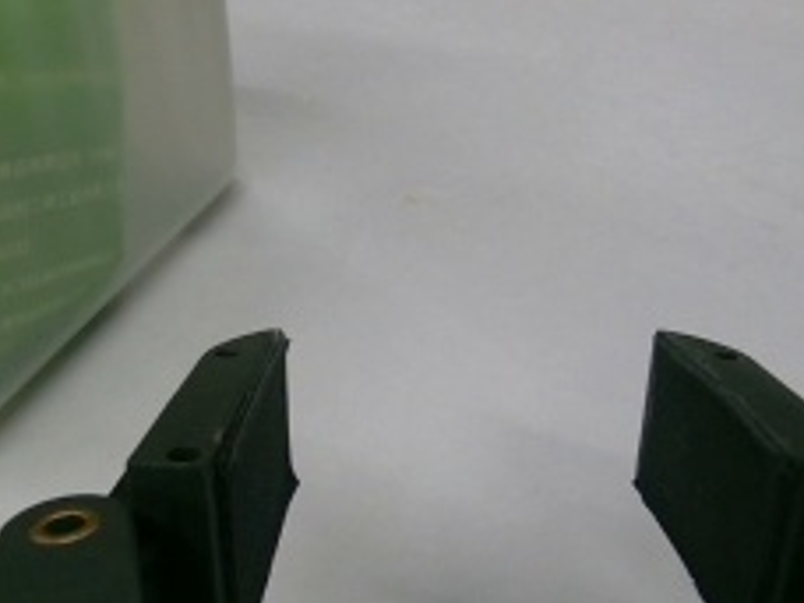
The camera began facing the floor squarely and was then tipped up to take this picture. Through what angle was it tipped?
49 deg.

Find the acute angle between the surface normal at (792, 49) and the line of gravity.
0 deg.

